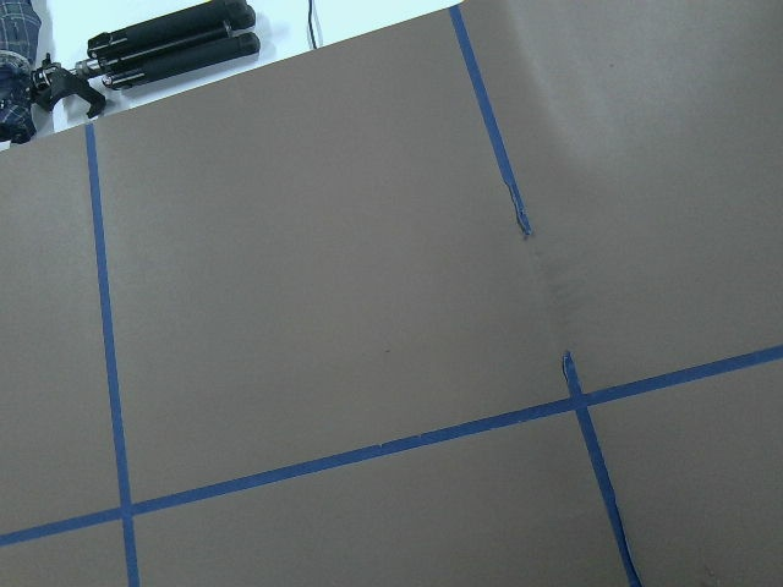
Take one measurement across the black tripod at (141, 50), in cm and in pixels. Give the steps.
Real size ≈ 6.9 cm
Edges: (132, 26), (153, 81)
Size in the image = √((153 - 132)² + (81 - 26)²) = 59 px
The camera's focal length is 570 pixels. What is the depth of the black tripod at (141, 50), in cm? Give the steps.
Distance = focal length · real size / size in the image = 570 · 6.9 / 59 = 66.7 cm
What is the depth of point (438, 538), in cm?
45.4
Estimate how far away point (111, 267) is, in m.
0.562
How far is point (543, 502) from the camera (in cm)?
44.7
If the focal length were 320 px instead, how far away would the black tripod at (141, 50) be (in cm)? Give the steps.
Distance = focal length · real size / size in the image = 320 · 6.9 / 59 = 37.4 cm
